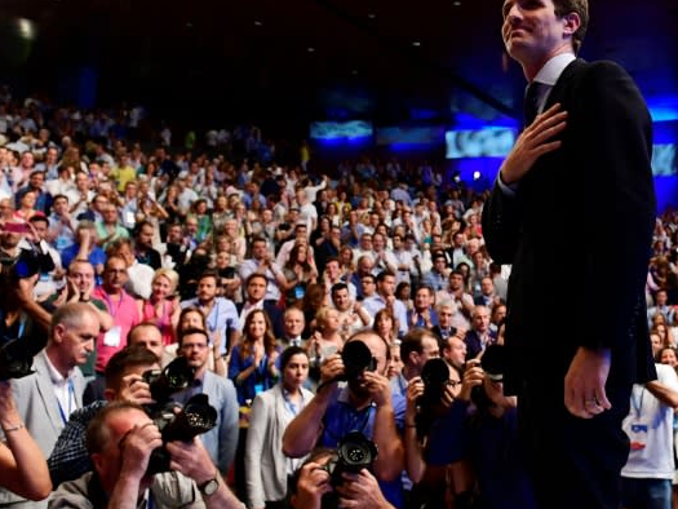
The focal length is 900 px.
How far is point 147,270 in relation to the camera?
633cm

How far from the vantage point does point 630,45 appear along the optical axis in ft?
43.9

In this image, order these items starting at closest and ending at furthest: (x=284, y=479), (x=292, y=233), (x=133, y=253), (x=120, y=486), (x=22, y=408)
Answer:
(x=120, y=486) → (x=22, y=408) → (x=284, y=479) → (x=133, y=253) → (x=292, y=233)

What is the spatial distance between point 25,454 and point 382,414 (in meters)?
1.24

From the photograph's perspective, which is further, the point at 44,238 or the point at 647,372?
the point at 44,238

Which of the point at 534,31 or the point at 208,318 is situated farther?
the point at 208,318

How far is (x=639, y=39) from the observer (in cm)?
1305

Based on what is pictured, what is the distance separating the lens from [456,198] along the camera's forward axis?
15.1m

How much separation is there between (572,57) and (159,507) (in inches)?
62.7

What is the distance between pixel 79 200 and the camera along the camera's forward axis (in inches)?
318

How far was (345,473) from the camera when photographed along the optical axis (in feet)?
7.19

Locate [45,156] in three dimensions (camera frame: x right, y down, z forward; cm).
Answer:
(-310, -103, 947)

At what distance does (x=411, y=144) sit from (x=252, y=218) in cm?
991

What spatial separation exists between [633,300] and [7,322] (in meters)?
2.72

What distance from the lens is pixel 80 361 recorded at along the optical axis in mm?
3365

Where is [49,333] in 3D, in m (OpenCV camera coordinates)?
(-1.09, 0.30, 3.37)

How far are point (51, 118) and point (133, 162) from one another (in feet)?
8.90

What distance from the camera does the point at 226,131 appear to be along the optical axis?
16561 millimetres

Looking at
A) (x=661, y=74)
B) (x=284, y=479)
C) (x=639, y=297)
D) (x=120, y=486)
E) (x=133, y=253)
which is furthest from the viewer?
(x=661, y=74)

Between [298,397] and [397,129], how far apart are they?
49.7 ft

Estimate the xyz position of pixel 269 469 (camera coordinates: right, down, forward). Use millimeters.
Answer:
(-313, 965, 4043)

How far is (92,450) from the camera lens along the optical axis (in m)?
2.31

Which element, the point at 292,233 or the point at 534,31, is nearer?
the point at 534,31
